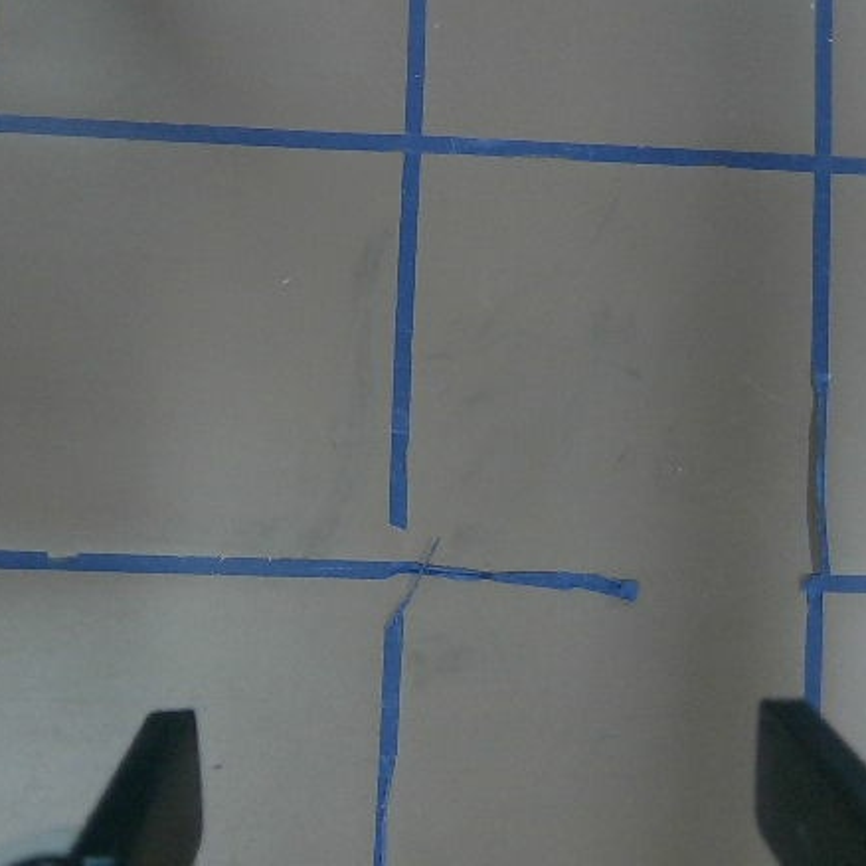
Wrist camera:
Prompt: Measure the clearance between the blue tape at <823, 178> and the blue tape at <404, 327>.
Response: 8.8 in

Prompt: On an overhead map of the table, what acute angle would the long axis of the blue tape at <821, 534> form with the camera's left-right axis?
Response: 89 degrees

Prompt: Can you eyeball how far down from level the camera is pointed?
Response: 85 degrees

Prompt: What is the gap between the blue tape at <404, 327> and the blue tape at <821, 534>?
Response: 8.9 in

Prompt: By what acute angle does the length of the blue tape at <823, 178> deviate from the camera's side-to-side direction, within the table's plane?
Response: 89 degrees

